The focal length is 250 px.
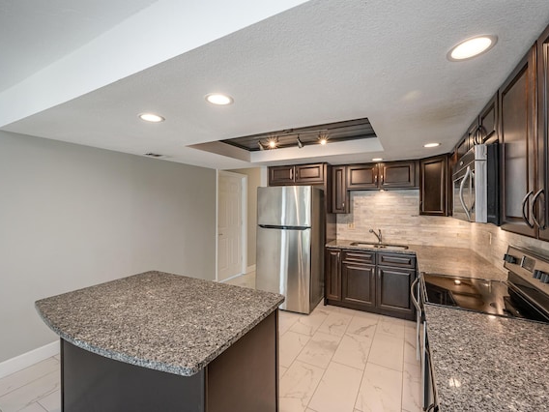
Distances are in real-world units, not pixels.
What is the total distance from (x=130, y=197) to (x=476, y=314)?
3.56 meters

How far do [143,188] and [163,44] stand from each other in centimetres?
265

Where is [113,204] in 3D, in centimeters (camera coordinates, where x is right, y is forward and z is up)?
(-192, 307, 2)

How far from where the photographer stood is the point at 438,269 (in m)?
2.25

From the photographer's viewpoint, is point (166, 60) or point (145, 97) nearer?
point (166, 60)

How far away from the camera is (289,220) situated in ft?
11.5

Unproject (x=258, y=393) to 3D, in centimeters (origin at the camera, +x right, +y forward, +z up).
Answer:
(-9, 140, -104)

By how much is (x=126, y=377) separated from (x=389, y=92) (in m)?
2.02

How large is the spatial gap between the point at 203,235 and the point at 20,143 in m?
2.49

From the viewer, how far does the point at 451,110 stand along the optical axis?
1.65m

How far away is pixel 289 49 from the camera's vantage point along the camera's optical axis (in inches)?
40.2

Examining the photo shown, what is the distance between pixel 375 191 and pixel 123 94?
3439mm

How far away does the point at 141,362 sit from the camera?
3.14 feet

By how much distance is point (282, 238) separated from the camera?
11.8 feet

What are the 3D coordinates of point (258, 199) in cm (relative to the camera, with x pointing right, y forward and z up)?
(-24, 384, 10)

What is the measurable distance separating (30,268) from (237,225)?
3.21m

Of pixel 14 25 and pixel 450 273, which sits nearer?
pixel 14 25

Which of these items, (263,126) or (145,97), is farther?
(263,126)

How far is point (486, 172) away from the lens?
1.32 meters

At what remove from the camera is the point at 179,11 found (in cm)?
107

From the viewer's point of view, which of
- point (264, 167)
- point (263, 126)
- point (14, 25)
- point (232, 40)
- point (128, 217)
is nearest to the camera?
point (232, 40)

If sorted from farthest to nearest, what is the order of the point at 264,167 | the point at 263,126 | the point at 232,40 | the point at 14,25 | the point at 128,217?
the point at 264,167 → the point at 128,217 → the point at 263,126 → the point at 14,25 → the point at 232,40

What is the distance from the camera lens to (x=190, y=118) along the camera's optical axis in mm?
1890
